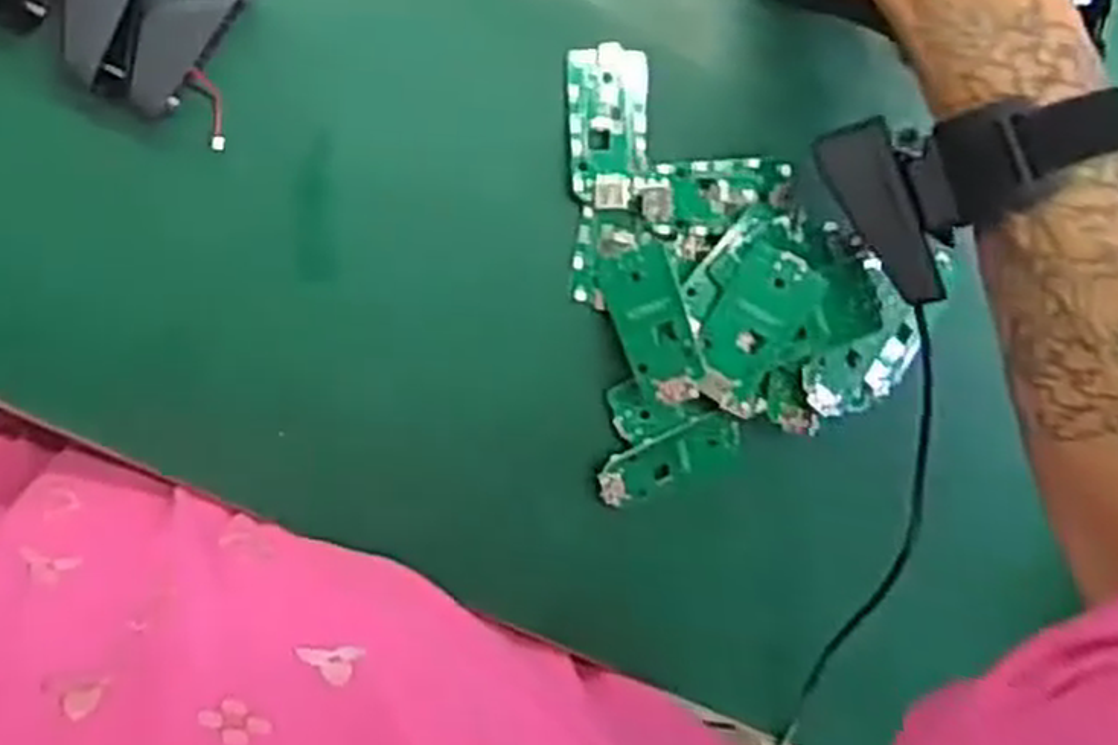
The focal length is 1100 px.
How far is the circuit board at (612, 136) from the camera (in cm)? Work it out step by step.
Opposite edges: (608, 41), (608, 210)
Actual size ≈ 6.8 cm
Size in the image = 210 - 41 = 169 px
Depth = focal length · actual size / size in the image = 1100 · 6.8 / 169 = 44.3 cm
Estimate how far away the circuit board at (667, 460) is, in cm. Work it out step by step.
Opposite edges: (597, 491), (739, 426)
Actual size ≈ 6.6 cm
Size in the image = √((739 - 597)² + (491 - 426)²) = 156 px
Depth = focal length · actual size / size in the image = 1100 · 6.6 / 156 = 46.5 cm
